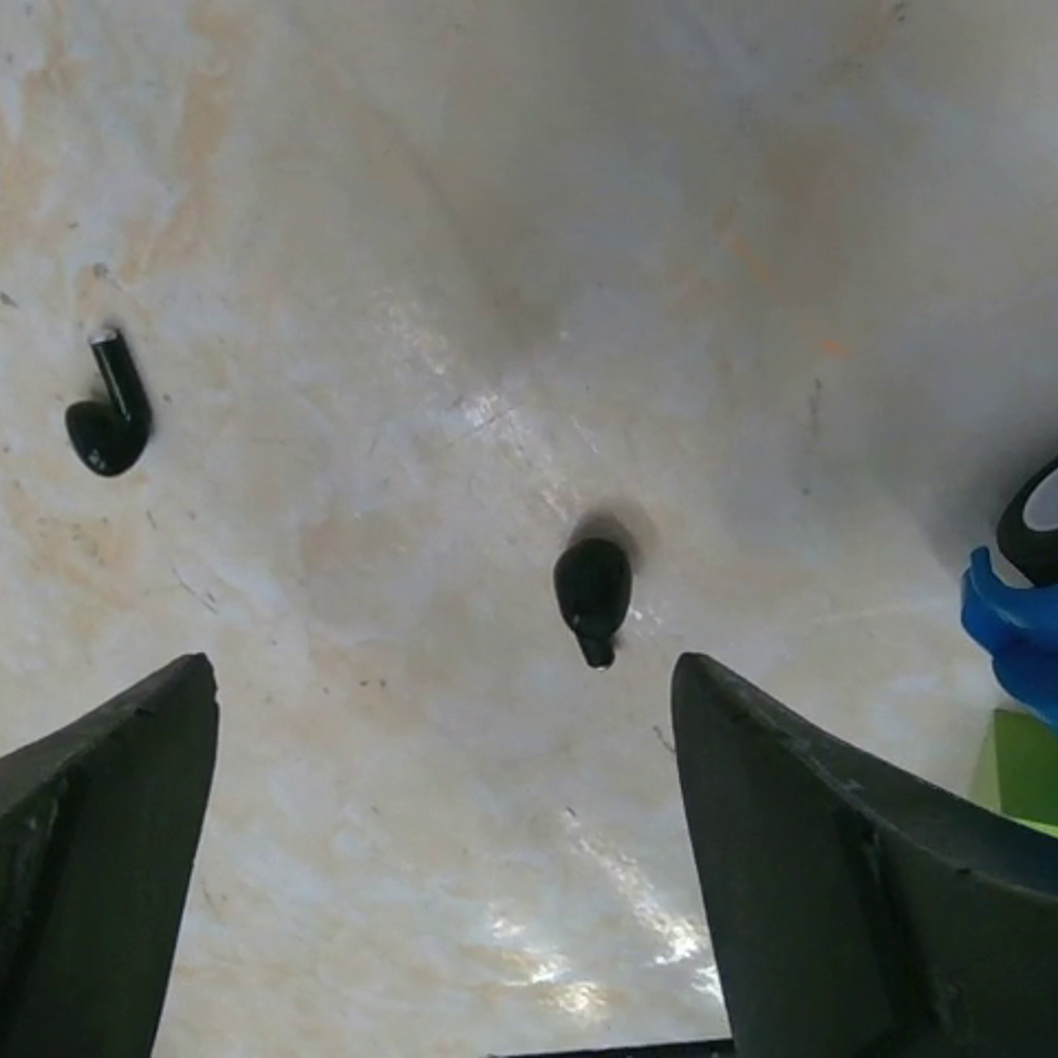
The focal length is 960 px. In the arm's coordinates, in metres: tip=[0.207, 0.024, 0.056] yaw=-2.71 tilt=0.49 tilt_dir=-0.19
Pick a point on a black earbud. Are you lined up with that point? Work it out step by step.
Black earbud: pixel (109, 424)
Going straight down, the gripper lands at: (543, 521)
Error right in the picture ≈ -0.095 m
Error up in the picture ≈ 0.006 m
Picture right, in the arm's axes = (cos(yaw), sin(yaw)) = (cos(-2.71), sin(-2.71)) = (-0.908, -0.418)
Picture up, in the arm's axes = (-sin(yaw), cos(yaw)) = (0.418, -0.908)
Move = error right · picture right + error up · picture up = -0.095 · (-0.908, -0.418) + 0.006 · (0.418, -0.908) = (0.089, 0.034) m
Target = tip + move = (0.207, 0.024) + (0.089, 0.034) = (0.296, 0.058) m
Distance to move = √(0.089² + 0.034²) = 0.095 m
Lined up (within 0.02 m)? 0.095 ≥ 0.02, so no
